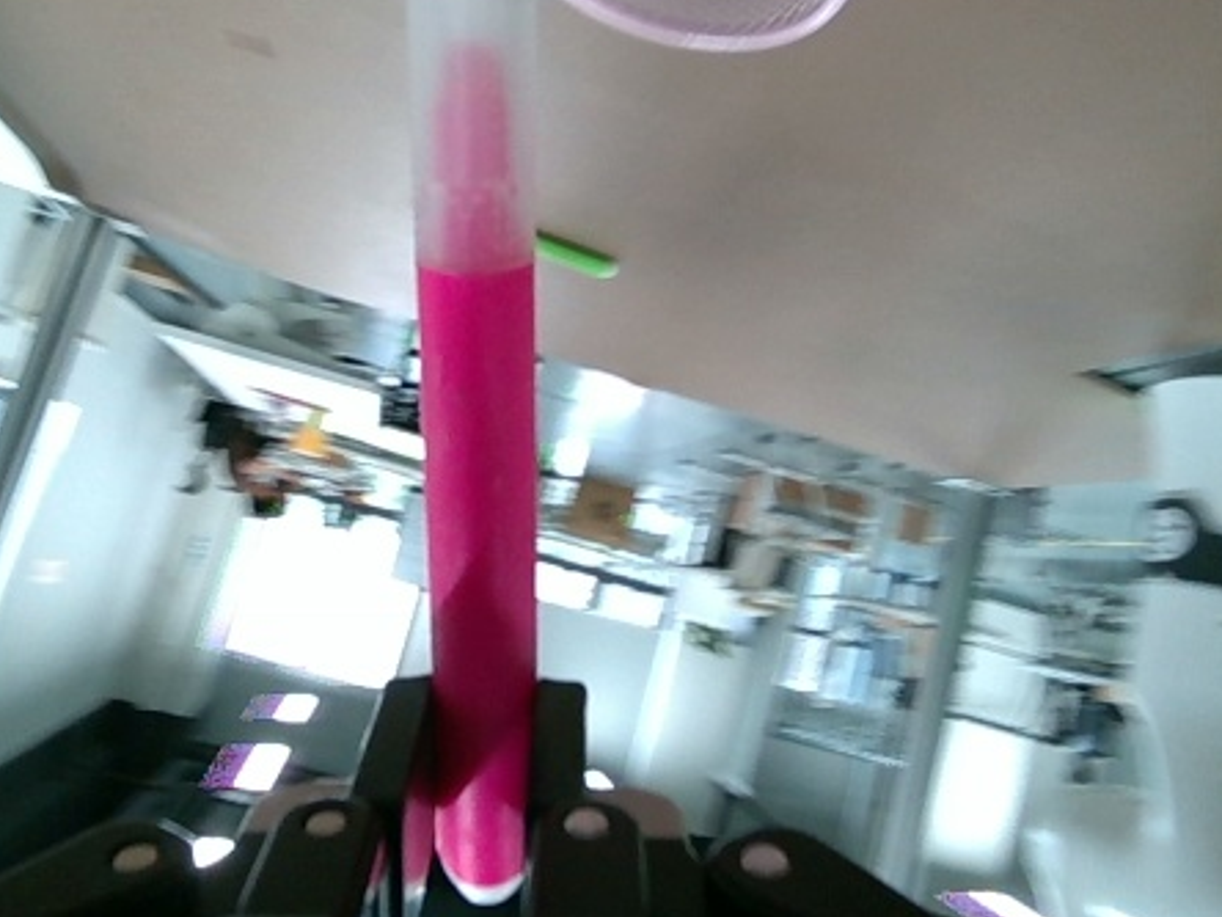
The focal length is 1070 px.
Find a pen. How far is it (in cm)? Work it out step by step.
Position in the image: (477, 411)
Edge pixels: (422, 436), (535, 436)
Size in the image = 535 - 422 = 113 px
Physical size ≈ 1.5 cm
Distance from the camera = focal length * physical size / size in the image = 1070 * 1.5 / 113 = 14.2 cm
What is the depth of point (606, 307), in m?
1.05
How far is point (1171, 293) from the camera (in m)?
0.64
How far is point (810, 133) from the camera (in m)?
0.57
